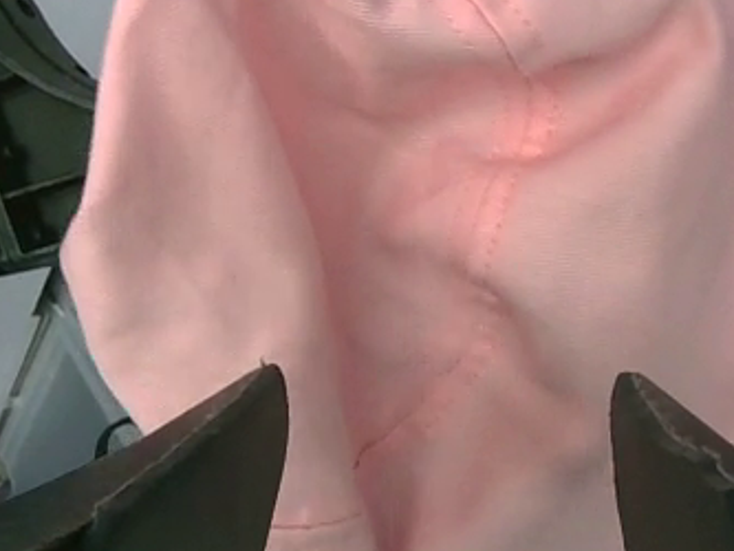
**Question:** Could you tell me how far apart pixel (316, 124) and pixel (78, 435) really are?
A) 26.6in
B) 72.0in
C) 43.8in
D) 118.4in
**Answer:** A) 26.6in

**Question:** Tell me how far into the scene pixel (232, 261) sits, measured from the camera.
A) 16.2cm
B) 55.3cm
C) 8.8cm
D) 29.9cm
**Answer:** A) 16.2cm

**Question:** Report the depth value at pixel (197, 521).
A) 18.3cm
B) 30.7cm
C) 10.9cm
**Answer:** C) 10.9cm

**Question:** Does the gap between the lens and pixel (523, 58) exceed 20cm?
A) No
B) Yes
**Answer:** A) No

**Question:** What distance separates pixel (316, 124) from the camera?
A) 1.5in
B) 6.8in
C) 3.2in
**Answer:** B) 6.8in

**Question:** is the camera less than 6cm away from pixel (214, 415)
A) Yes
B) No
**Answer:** B) No

